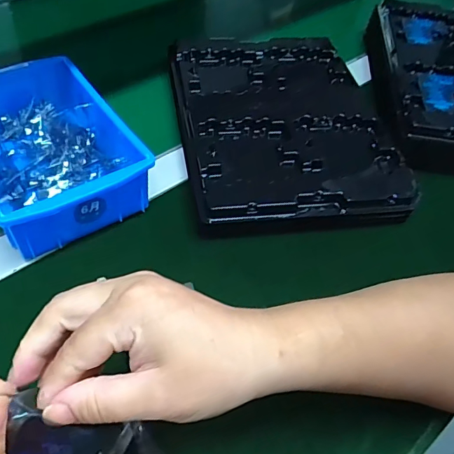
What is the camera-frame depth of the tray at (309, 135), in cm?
48.9
